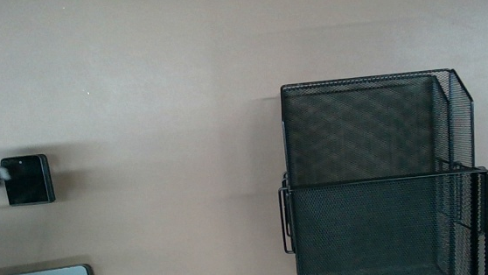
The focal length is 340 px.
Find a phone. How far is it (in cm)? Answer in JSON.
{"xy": [29, 186], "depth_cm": 56.3}
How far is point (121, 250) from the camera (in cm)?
60.1
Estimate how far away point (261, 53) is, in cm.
53.9
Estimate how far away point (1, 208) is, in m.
0.596
